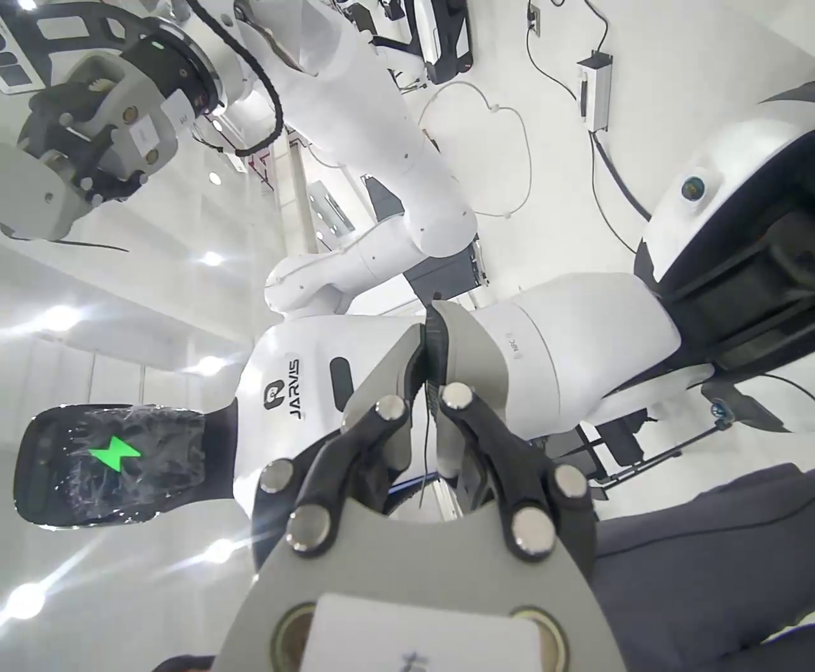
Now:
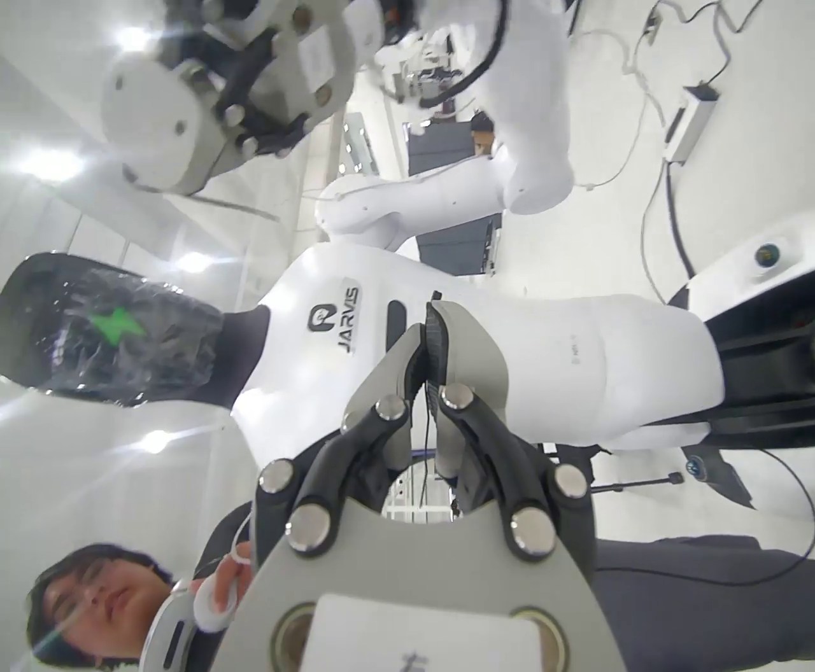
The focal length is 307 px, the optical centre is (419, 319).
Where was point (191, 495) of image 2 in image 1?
hidden
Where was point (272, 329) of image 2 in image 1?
[240, 417]
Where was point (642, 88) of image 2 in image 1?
[546, 75]
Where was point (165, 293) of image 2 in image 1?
[150, 414]
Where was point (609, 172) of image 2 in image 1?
[548, 158]
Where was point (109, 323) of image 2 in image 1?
[109, 453]
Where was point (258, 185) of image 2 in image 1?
[246, 276]
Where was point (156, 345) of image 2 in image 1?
[150, 461]
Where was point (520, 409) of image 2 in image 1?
hidden
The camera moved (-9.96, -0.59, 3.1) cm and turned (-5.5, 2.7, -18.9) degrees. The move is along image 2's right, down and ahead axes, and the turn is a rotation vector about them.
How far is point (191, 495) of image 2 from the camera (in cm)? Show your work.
Same point in image 1: hidden, so can't triangulate
Depth by eye ≈ 361.6 cm
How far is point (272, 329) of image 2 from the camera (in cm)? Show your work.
Same point in image 1: (240, 417)
Lens distortion: too large to triangulate
Depth by eye ≈ 33.5 cm
